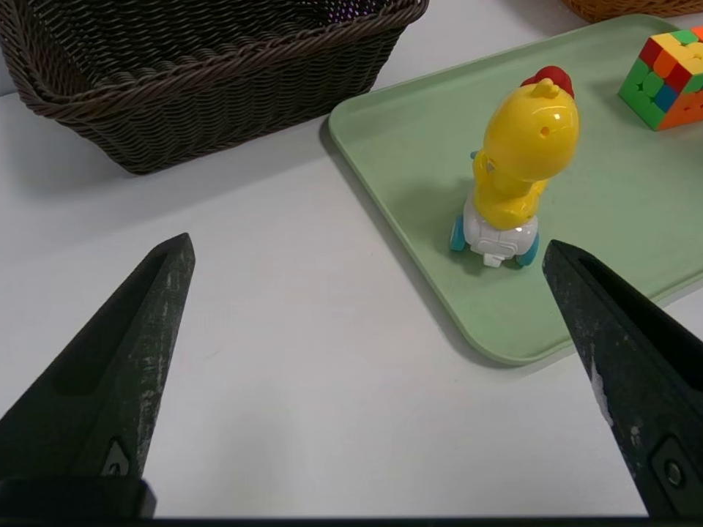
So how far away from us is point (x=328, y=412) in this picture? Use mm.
277
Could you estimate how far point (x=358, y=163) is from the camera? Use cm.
39
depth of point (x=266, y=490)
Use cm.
25
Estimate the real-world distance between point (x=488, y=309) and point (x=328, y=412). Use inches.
5
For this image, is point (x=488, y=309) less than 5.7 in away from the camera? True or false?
false
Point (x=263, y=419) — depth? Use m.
0.27
